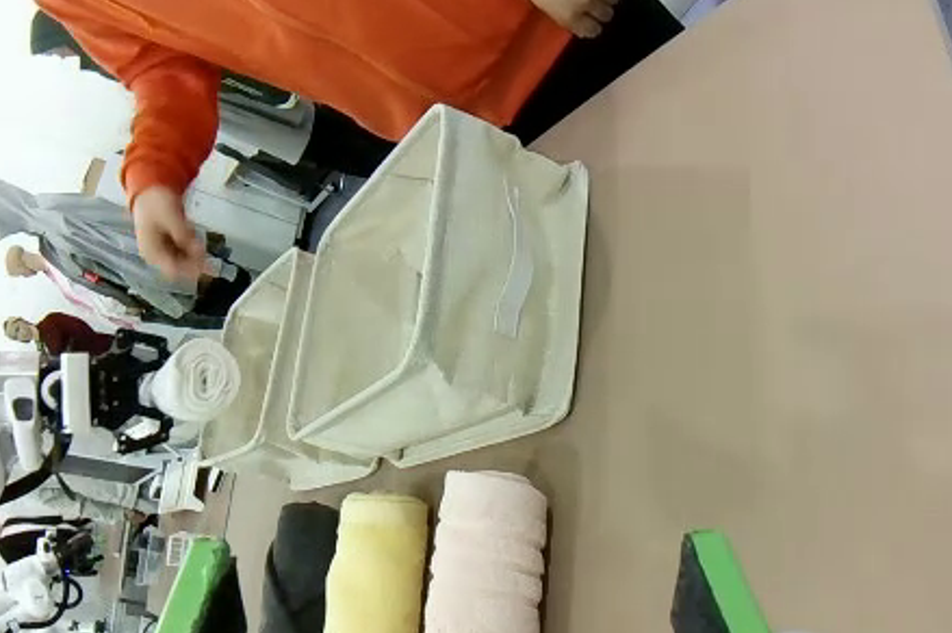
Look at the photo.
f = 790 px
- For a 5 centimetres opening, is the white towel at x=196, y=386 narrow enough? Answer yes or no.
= no
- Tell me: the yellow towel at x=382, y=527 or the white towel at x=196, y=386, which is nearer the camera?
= yellow towel
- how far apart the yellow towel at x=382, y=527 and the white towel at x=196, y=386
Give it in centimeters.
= 26.9
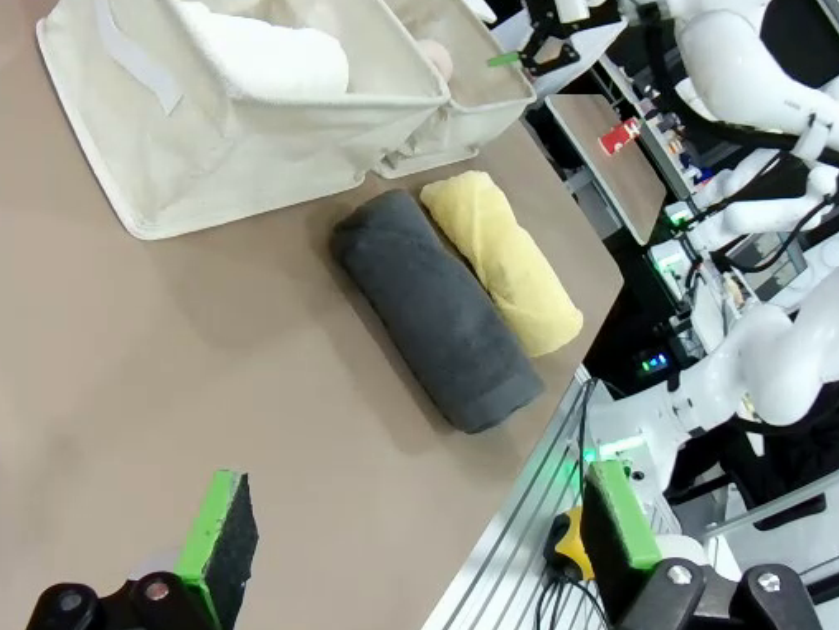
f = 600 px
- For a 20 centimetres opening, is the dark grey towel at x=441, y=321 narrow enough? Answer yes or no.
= yes
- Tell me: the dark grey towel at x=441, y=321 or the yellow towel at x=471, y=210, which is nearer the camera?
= dark grey towel
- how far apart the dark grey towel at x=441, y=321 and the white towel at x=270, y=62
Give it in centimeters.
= 24.9
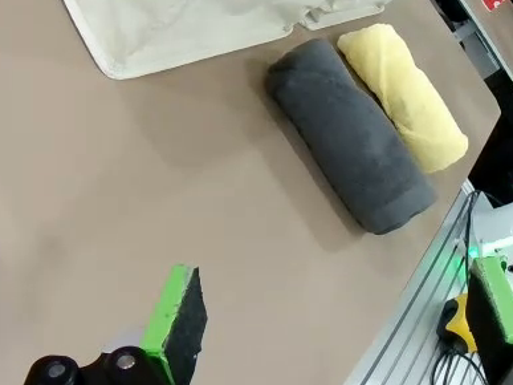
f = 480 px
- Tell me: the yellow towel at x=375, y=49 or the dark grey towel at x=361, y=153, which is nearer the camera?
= dark grey towel
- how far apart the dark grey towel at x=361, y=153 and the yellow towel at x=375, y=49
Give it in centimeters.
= 20.5
